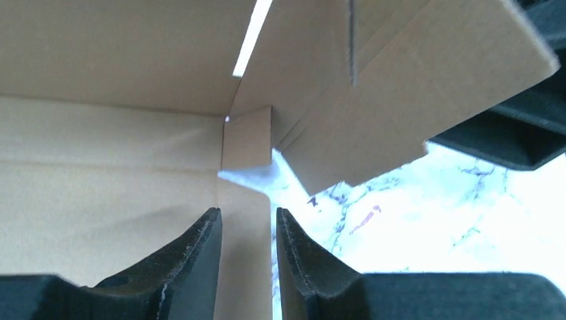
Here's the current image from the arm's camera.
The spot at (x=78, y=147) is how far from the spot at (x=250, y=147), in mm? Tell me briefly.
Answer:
The spot at (x=78, y=147) lies at a distance from the spot at (x=250, y=147) of about 78 mm.
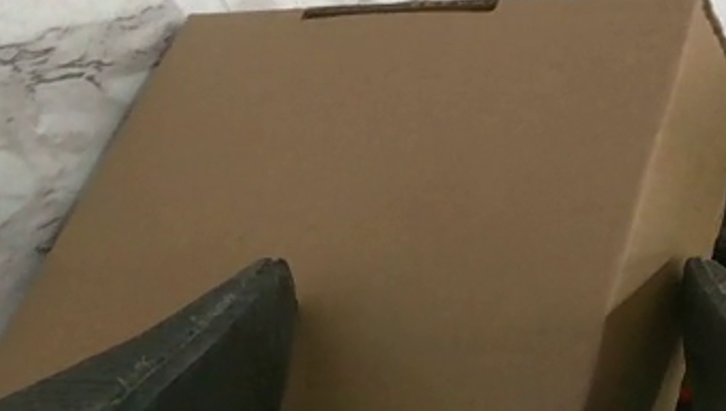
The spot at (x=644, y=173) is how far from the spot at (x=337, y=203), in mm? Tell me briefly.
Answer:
The spot at (x=644, y=173) lies at a distance from the spot at (x=337, y=203) of about 56 mm.
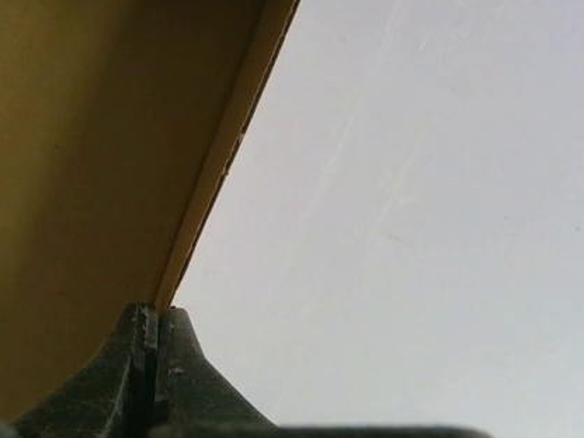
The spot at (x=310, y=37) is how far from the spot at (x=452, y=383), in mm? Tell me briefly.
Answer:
The spot at (x=310, y=37) lies at a distance from the spot at (x=452, y=383) of about 364 mm.
